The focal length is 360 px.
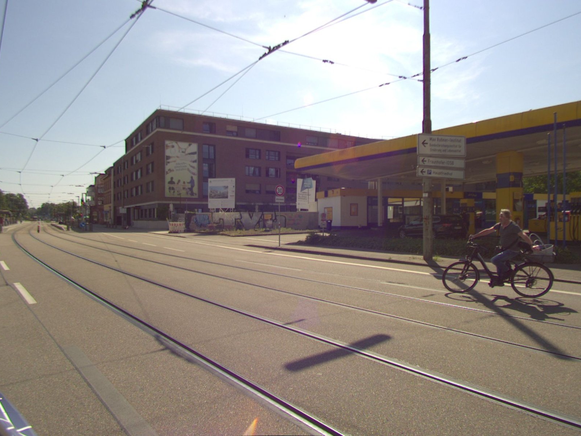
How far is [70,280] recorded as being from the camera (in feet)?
29.9

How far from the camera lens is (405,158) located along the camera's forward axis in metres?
21.4

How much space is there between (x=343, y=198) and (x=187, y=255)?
1865 centimetres

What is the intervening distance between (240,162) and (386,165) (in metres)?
39.0

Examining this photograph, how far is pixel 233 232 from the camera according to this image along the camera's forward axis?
36.3 m

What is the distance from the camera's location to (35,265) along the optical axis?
11978 mm

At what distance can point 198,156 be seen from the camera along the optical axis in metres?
56.5

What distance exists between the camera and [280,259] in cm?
1380

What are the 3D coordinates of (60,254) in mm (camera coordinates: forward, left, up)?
(15818, 10179, -1569)

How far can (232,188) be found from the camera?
121 ft

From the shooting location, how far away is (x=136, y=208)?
62763mm

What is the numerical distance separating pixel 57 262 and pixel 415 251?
46.2 feet

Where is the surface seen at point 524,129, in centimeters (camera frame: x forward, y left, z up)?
(1479, -939, 347)

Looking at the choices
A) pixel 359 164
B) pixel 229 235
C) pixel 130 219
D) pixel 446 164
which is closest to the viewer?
pixel 446 164

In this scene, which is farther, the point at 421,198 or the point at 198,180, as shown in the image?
the point at 198,180

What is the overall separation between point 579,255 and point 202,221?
117ft

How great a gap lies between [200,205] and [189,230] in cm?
1771

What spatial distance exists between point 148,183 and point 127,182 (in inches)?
739

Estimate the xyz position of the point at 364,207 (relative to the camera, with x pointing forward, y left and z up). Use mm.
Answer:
(32136, -6543, 875)

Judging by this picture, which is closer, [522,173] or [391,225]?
[522,173]

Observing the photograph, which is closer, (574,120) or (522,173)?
(574,120)

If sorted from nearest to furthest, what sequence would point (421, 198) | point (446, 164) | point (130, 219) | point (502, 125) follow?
point (446, 164)
point (502, 125)
point (421, 198)
point (130, 219)

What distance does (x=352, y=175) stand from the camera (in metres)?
29.7
